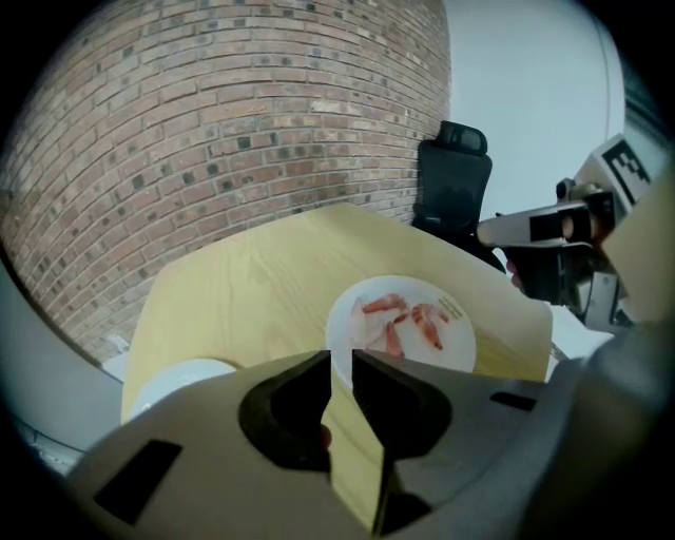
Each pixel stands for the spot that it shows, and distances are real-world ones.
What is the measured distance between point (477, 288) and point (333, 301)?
0.210 m

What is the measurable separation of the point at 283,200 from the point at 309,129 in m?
0.294

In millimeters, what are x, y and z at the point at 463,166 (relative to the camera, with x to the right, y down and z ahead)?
(756, -642, 712)

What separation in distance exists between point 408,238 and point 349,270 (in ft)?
0.509

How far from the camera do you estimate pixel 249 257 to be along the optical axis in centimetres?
28.7

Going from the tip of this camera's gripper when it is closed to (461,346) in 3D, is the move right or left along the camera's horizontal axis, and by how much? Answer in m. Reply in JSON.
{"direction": "right", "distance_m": 0.112}

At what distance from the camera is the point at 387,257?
259 millimetres

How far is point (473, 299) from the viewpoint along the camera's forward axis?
17.6 centimetres

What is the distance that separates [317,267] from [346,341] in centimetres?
13.4

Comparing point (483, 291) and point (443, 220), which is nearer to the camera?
point (483, 291)

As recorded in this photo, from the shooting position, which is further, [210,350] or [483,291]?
[483,291]

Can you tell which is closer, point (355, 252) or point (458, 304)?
point (458, 304)

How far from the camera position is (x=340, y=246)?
0.295 m

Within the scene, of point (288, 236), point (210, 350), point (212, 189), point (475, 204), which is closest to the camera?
point (210, 350)

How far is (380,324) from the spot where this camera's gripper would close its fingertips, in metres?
0.062

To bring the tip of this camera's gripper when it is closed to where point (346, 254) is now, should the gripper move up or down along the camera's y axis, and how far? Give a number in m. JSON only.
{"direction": "up", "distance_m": 0.082}

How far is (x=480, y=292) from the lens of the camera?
18.3 centimetres

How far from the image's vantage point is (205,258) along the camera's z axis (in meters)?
0.302

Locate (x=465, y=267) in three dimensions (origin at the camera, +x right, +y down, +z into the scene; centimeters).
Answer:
(21.3, -0.6, 22.6)

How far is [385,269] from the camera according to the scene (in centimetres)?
23.6

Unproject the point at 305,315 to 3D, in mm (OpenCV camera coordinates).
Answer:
(-40, 53, 181)

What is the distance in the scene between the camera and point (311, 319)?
17.7cm

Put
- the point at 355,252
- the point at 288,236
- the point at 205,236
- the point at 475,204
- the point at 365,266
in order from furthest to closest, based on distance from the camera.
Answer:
1. the point at 475,204
2. the point at 205,236
3. the point at 288,236
4. the point at 355,252
5. the point at 365,266

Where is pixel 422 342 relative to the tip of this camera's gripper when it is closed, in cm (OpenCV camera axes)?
(7.4, 1.7, 2.9)

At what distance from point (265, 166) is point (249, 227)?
235mm

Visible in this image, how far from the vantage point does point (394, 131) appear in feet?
2.067

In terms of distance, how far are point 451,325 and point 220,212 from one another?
2.247 feet
